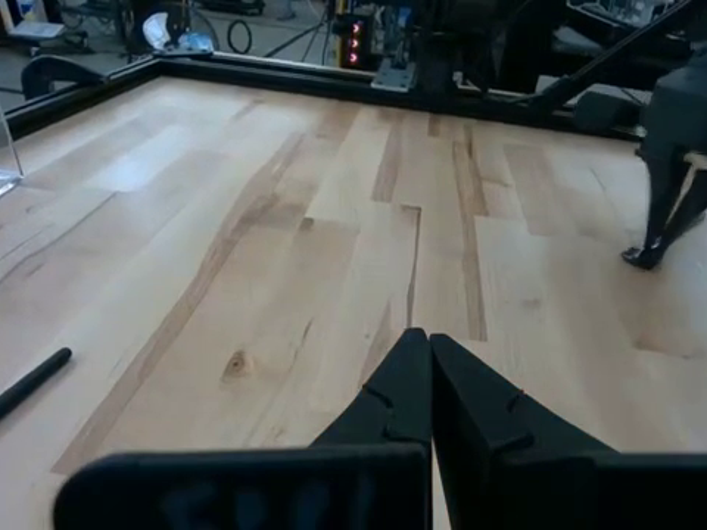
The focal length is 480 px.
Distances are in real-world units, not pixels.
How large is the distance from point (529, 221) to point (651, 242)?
0.303 ft

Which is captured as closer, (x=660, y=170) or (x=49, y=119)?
(x=660, y=170)

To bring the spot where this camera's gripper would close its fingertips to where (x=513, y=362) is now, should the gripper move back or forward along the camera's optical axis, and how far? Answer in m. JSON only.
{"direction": "forward", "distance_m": 0.142}

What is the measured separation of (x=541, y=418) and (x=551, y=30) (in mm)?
963

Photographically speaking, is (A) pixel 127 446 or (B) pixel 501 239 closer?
(A) pixel 127 446

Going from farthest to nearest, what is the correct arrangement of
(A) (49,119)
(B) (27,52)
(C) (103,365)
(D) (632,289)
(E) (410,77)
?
1. (B) (27,52)
2. (E) (410,77)
3. (A) (49,119)
4. (D) (632,289)
5. (C) (103,365)

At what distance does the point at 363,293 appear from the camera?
0.29 meters

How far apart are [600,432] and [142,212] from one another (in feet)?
1.06

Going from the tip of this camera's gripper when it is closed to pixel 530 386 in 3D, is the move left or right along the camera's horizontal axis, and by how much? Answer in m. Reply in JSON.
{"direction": "right", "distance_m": 0.072}

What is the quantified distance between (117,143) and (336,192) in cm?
21.6

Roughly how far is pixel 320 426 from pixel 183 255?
0.16 m

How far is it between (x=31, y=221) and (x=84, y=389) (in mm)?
169

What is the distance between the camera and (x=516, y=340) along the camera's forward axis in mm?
265

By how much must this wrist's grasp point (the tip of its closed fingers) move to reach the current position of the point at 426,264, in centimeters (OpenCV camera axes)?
(3.2, -2.1, 21.5)

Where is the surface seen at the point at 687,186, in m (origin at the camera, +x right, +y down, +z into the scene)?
(0.247, -0.058, 0.333)

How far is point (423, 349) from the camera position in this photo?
93 mm

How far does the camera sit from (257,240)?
0.33 metres

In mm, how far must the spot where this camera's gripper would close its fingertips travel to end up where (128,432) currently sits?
154

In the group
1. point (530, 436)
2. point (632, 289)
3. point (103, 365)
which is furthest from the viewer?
point (632, 289)

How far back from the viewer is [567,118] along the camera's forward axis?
0.60 metres

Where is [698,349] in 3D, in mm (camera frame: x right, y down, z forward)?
(207, 51, 267)

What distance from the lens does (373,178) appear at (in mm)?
433

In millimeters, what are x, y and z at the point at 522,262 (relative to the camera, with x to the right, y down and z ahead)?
(121, -2, 334)

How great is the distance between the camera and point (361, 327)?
0.875 ft

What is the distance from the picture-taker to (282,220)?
0.36 metres

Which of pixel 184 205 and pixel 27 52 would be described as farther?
pixel 27 52

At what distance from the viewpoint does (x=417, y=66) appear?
0.60m
